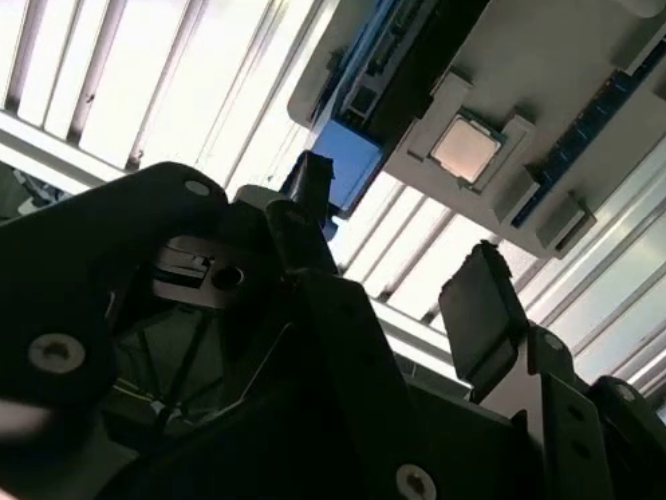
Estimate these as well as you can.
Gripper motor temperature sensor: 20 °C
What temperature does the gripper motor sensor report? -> 20 °C
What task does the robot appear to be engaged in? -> Handling or assembling computer components
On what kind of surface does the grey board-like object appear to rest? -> A ridged, light-coloured metallic surface
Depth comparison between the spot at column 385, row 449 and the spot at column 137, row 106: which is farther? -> The spot at column 137, row 106
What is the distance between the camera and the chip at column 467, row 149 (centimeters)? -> 32.1 cm
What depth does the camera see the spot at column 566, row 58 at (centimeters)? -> 29.7 cm
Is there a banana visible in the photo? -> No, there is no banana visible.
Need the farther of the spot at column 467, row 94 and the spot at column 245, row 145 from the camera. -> The spot at column 245, row 145
